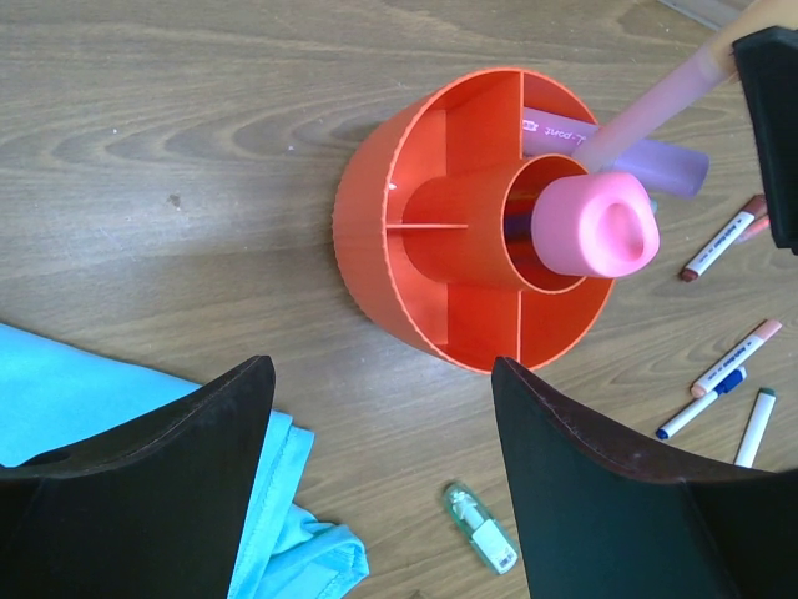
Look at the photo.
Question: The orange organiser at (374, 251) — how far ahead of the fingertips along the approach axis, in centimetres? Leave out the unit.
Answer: 7.8

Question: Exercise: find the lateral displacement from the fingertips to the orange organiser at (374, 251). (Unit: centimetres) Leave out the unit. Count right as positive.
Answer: -0.6

